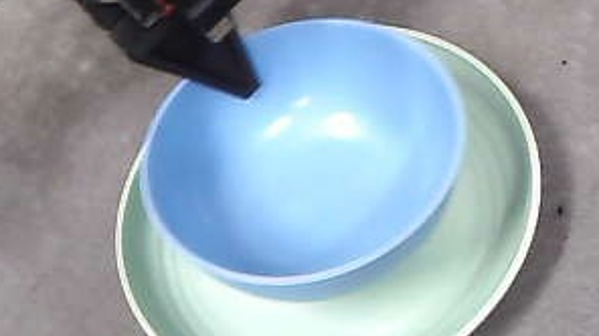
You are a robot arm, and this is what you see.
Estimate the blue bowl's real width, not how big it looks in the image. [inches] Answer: 5.4in
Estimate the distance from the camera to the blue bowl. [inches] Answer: 17.4in
